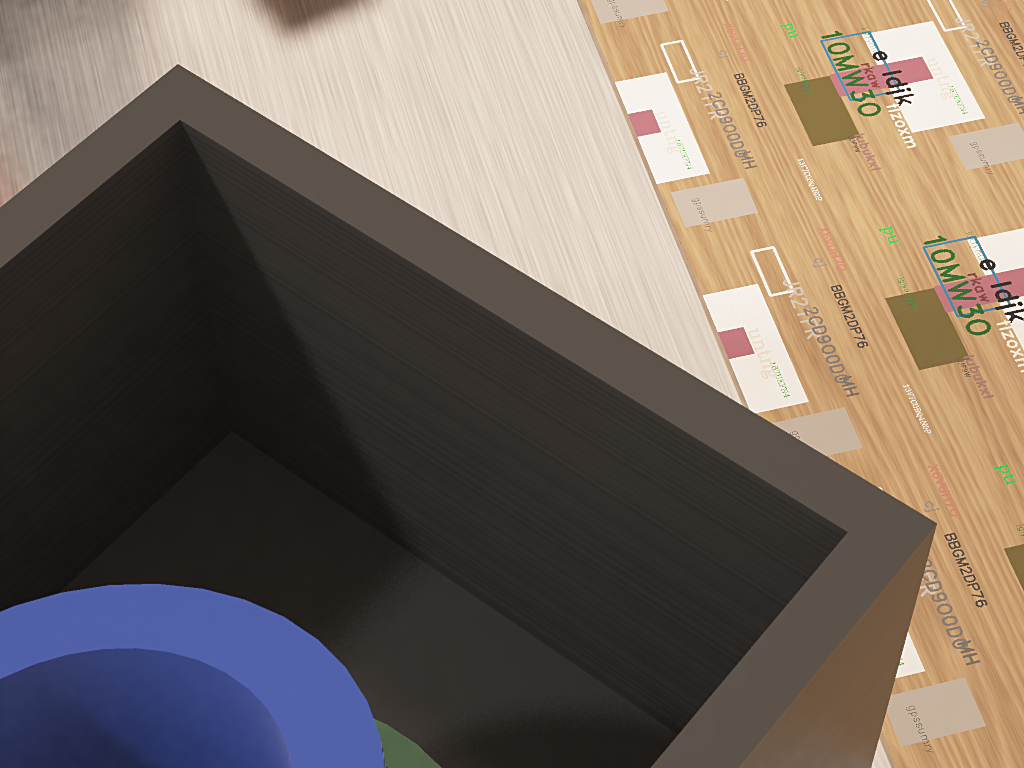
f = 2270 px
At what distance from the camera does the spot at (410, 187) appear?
65.0 cm

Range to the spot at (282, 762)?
43.4 cm

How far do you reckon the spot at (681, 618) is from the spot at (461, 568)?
7.6 cm

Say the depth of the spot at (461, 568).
55.7 cm

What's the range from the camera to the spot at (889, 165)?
184.4 cm

